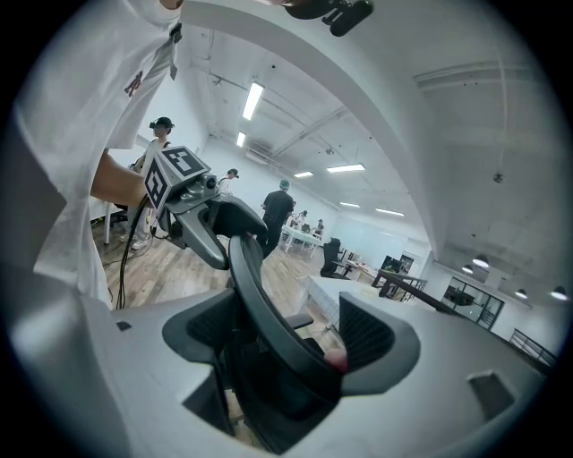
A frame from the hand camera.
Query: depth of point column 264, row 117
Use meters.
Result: 3.01 m.
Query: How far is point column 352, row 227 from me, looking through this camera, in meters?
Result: 5.70 m.
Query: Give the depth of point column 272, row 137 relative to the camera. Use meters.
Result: 4.00 m.
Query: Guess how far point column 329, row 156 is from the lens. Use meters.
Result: 4.13 m.
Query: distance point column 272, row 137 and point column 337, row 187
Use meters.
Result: 3.86 m.
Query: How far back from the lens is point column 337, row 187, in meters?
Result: 6.25 m.
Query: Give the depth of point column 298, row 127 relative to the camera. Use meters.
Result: 3.02 m.
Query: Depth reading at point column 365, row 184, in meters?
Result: 4.92 m.
